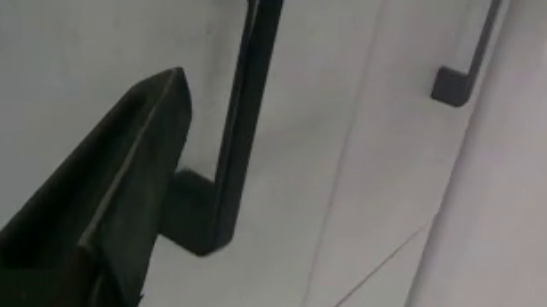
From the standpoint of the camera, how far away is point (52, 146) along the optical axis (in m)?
0.13

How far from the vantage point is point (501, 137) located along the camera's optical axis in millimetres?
535

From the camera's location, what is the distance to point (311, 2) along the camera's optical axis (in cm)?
19.0

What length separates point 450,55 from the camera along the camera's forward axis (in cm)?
33.0

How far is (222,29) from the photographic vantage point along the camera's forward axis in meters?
0.16

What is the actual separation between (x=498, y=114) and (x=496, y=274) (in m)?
0.16

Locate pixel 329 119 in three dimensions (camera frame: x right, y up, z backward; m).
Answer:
(0.023, 0.014, -0.239)

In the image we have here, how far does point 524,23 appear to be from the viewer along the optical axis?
49.8cm

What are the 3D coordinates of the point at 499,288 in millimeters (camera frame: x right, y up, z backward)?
(225, -135, -570)

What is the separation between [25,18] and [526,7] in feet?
1.57

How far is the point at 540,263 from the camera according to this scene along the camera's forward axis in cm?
53.9

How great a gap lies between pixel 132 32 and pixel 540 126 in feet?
1.52

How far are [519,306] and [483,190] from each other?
12.0 centimetres

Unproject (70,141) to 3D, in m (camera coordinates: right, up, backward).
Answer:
(-0.044, 0.003, -0.138)

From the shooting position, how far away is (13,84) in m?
0.12

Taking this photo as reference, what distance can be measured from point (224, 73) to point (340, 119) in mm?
91

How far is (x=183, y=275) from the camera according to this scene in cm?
21.1
